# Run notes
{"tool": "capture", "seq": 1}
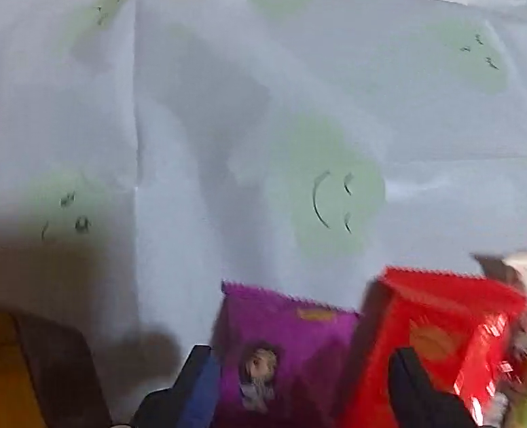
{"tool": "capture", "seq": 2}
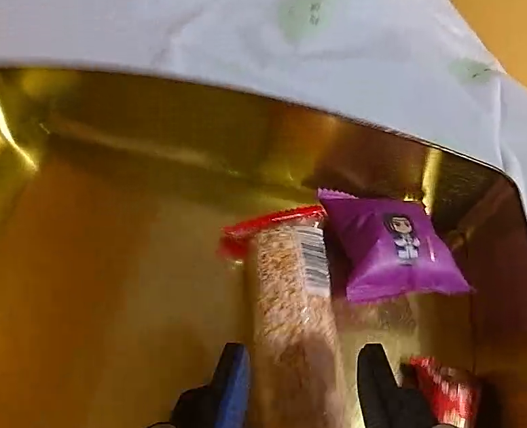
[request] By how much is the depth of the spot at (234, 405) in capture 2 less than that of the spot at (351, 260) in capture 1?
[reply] 3.2 in.
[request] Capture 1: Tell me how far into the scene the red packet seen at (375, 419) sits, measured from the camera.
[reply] ~5.1 in.
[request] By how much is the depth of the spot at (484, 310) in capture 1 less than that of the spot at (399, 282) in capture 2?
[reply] 0.9 in.
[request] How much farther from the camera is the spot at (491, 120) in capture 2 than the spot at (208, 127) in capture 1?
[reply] 3.4 in.
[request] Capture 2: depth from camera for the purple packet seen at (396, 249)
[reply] ~6.2 in.
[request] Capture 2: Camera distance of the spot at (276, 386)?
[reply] ~5.2 in.
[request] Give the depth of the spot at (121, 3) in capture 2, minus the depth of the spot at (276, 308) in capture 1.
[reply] 5.1 in.
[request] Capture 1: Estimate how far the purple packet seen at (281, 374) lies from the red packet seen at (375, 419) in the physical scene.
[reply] ~1.5 in.
